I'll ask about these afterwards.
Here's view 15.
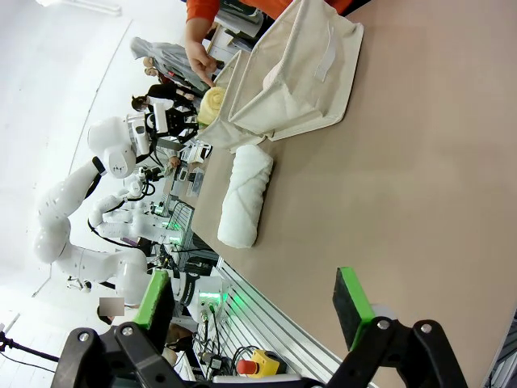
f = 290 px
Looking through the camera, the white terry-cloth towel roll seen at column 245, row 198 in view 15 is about 0.591 m away.
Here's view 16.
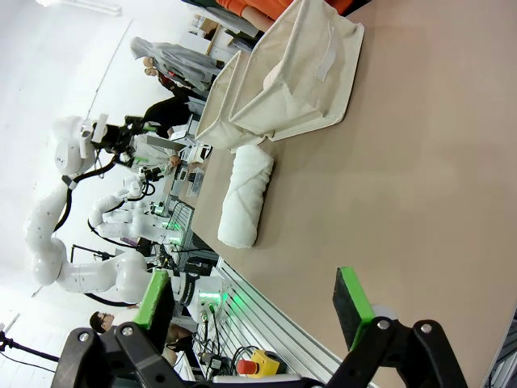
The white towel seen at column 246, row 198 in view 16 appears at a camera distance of 0.592 m.
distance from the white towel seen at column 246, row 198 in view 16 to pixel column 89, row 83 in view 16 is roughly 5.192 m
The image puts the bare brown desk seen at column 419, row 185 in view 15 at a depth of 0.290 m.
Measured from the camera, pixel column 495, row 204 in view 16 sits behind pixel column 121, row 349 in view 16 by 0.118 m.
